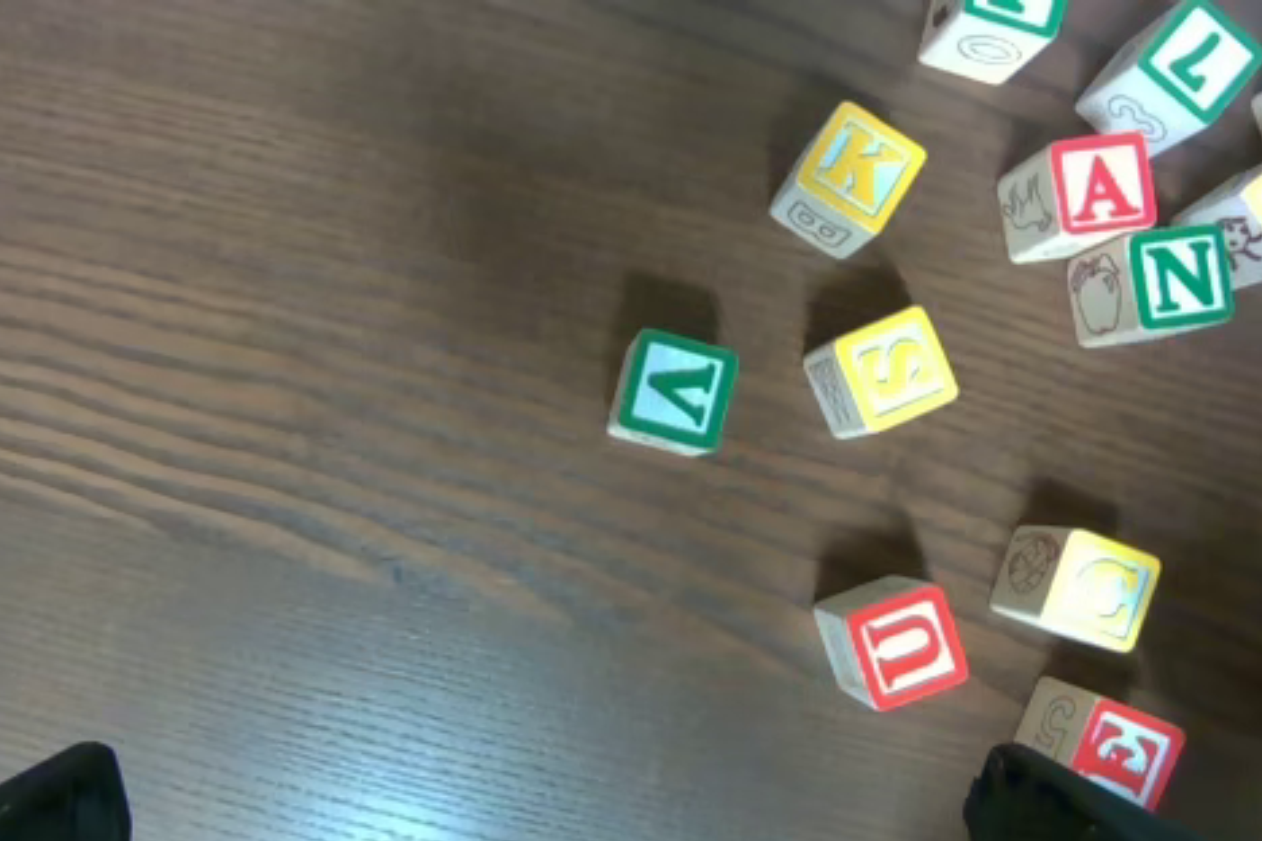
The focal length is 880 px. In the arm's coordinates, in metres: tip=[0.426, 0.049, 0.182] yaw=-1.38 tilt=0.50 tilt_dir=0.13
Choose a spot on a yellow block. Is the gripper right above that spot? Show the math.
Yellow block: at (861, 165)
Going straight down, the gripper lands at: (515, 617)
Error right in the picture ≈ 0.101 m
Error up in the picture ≈ 0.137 m
Picture right, in the arm's axes = (cos(yaw), sin(yaw)) = (cos(-1.38), sin(-1.38)) = (0.190, -0.982)
Picture up, in the arm's axes = (-sin(yaw), cos(yaw)) = (0.982, 0.190)
Move = error right * picture right + error up * picture up = 0.101 * (0.190, -0.982) + 0.137 * (0.982, 0.190) = (0.154, -0.073) m
Goal = tip + move = (0.426, 0.049) + (0.154, -0.073) = (0.580, -0.024) m
Length of the move = sqrt(0.154^2 + (-0.073)^2) = 0.170 m
Lined up (within 0.02 m)? 0.170 >= 0.02, so no
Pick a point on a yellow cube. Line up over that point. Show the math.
Yellow cube: at (1077, 580)
Going straight down, the gripper lands at: (515, 617)
Error right in the picture ≈ 0.166 m
Error up in the picture ≈ 0.015 m
Picture right, in the arm's axes = (cos(yaw), sin(yaw)) = (cos(-1.38), sin(-1.38)) = (0.190, -0.982)
Picture up, in the arm's axes = (-sin(yaw), cos(yaw)) = (0.982, 0.190)
Move = error right * picture right + error up * picture up = 0.166 * (0.190, -0.982) + 0.015 * (0.982, 0.190) = (0.046, -0.160) m
Goal = tip + move = (0.426, 0.049) + (0.046, -0.160) = (0.472, -0.111) m
Length of the move = sqrt(0.046^2 + (-0.160)^2) = 0.166 m
Lined up to begin with (within 0.02 m)? 0.166 >= 0.02, so no
